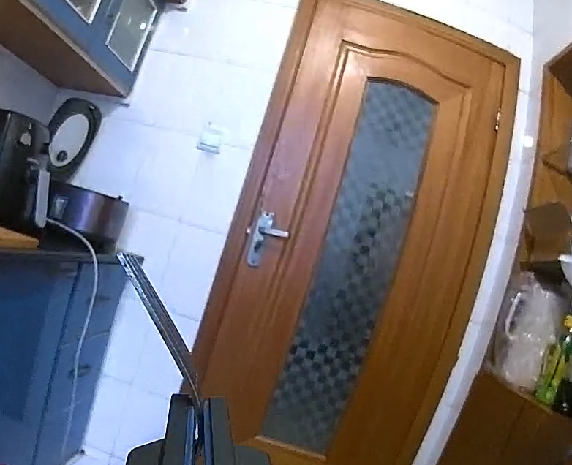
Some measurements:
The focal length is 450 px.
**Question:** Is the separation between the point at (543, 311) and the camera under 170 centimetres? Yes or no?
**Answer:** Yes

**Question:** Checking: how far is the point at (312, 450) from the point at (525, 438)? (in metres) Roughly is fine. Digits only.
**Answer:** 0.77

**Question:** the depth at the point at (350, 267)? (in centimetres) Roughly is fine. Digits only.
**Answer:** 148

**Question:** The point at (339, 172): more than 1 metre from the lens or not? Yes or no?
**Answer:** Yes

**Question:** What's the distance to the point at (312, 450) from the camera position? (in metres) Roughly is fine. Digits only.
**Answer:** 1.44

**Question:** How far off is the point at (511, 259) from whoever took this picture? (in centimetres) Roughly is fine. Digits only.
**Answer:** 139

